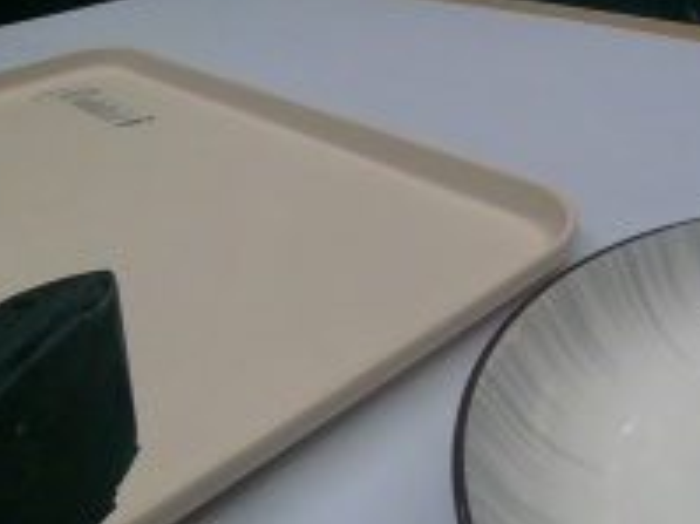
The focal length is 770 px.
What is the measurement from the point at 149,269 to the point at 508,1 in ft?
1.488

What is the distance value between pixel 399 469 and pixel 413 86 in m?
0.271

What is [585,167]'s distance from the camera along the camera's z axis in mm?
303

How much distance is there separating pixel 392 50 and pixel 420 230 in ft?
0.759

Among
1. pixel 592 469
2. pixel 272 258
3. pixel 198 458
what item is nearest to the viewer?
pixel 592 469

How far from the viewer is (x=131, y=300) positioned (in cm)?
25.2

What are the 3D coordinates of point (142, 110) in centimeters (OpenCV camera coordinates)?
(-10.8, -8.0, 41.3)

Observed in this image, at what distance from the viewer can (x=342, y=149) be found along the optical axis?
33.6cm

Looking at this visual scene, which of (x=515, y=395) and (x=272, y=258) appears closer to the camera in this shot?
(x=515, y=395)

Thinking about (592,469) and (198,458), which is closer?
(592,469)

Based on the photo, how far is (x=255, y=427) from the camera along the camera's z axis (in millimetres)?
193

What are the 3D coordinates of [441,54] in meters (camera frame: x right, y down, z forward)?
(0.055, -0.124, 0.452)

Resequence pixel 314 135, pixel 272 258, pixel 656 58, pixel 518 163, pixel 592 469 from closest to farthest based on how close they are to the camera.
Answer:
pixel 592 469 → pixel 272 258 → pixel 518 163 → pixel 314 135 → pixel 656 58

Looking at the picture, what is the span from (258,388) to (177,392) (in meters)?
0.022

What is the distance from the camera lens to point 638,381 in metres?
0.179

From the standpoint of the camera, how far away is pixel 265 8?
0.595m

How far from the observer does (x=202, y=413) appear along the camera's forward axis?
20.0 cm

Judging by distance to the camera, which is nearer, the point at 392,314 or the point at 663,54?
the point at 392,314

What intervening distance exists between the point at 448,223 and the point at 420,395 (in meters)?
0.087

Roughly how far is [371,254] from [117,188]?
129mm

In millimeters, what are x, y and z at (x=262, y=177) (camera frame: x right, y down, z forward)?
(-36, -35, 323)

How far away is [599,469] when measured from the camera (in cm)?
16.1

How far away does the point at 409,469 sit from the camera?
0.589 ft
